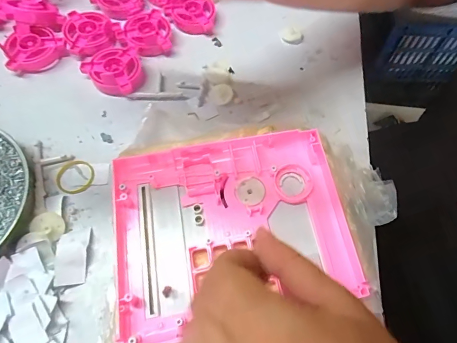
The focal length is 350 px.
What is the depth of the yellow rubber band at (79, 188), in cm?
29.5
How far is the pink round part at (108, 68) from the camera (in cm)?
34.0
